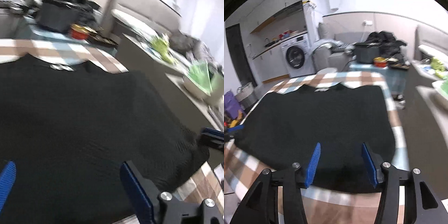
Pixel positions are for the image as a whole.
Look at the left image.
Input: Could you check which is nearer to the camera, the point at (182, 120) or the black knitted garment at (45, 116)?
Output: The black knitted garment at (45, 116)
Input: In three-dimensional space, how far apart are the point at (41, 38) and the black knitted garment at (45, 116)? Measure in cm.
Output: About 91.2 cm
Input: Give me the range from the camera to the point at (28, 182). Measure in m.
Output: About 0.154 m
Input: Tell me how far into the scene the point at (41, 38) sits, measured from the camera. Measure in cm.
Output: About 94.0 cm
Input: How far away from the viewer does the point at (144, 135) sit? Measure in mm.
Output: About 329 mm
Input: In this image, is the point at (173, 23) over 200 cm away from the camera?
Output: Yep
